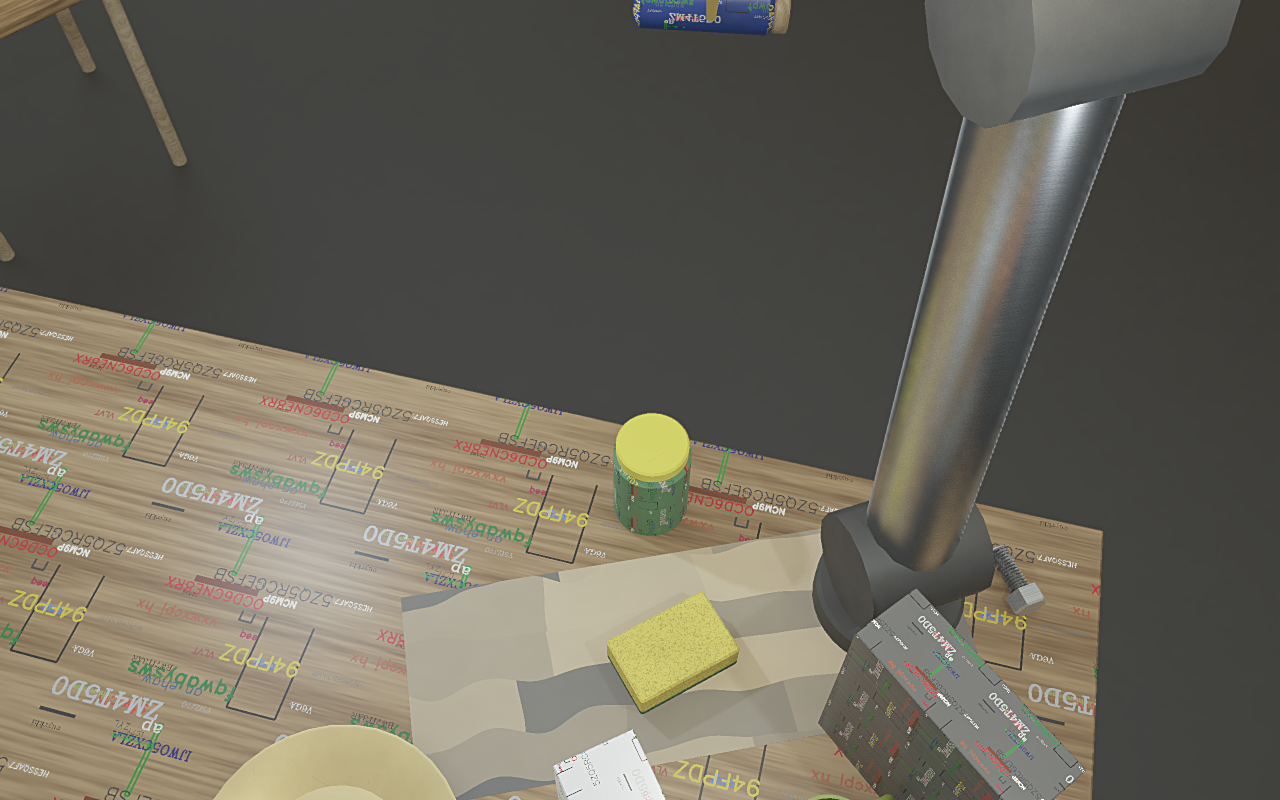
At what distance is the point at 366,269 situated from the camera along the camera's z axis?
7.532ft

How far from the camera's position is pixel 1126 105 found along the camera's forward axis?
8.450 ft

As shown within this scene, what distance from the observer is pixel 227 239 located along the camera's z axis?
2.33m

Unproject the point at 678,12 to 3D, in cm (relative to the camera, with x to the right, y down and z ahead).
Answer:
(3.7, -37.4, 114.6)

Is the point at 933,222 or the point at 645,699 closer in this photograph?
the point at 645,699

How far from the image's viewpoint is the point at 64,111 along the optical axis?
99.43 inches

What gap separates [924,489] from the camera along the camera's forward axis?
923mm

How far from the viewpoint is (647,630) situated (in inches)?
43.26

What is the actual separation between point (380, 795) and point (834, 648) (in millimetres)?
435

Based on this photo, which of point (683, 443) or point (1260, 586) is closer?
point (683, 443)

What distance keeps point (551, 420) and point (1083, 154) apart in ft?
2.33

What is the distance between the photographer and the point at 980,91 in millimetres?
631

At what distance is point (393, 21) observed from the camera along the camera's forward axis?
8.856ft

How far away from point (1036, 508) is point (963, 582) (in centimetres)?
106.5

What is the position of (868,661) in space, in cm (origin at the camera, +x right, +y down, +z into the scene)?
(17.6, 20.2, 91.7)

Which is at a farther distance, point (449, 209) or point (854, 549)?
point (449, 209)

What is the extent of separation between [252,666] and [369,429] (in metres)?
0.27
